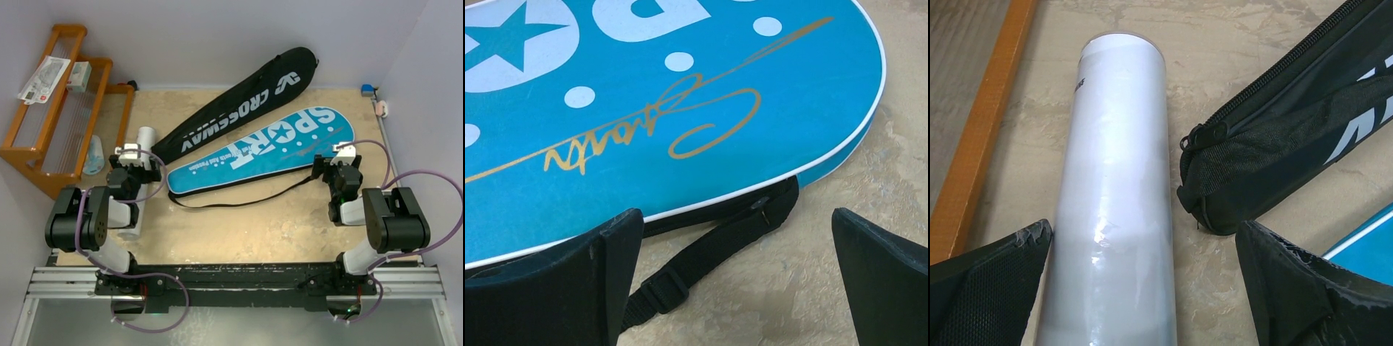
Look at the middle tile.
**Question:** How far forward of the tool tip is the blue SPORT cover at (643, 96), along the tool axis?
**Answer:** 3.2 inches.

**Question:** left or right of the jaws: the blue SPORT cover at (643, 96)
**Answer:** Left.

